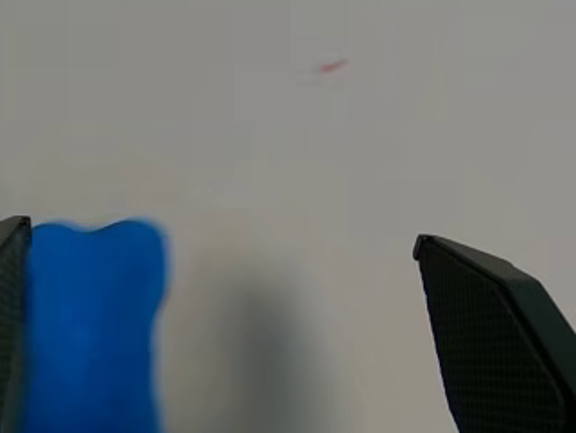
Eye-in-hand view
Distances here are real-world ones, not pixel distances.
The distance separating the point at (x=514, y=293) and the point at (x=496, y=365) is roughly 1.1 centimetres.
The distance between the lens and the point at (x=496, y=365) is 10.9 centimetres.
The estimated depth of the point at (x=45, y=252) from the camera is 15.2 centimetres.
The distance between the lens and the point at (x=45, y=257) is 15.1 centimetres.
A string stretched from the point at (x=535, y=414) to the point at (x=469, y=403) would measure 2.1 centimetres.
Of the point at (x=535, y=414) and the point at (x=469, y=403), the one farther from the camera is the point at (x=469, y=403).
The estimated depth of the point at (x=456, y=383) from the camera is 12.3 centimetres.
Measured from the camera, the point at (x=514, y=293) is 10.7 centimetres away.
